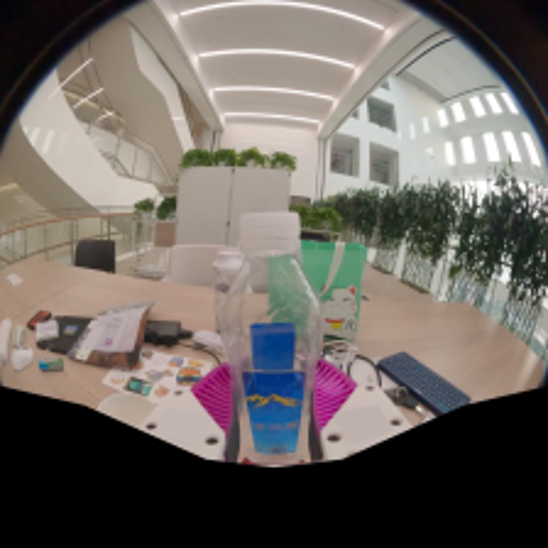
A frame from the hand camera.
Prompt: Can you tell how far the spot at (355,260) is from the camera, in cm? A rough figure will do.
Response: approximately 50 cm

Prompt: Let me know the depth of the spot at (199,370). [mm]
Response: approximately 377 mm

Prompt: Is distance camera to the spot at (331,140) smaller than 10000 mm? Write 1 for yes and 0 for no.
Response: 1

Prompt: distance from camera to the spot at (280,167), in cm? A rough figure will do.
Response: approximately 271 cm

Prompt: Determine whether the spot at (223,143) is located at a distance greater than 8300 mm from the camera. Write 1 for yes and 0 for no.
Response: 0

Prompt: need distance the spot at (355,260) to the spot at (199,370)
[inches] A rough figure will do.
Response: approximately 17 in

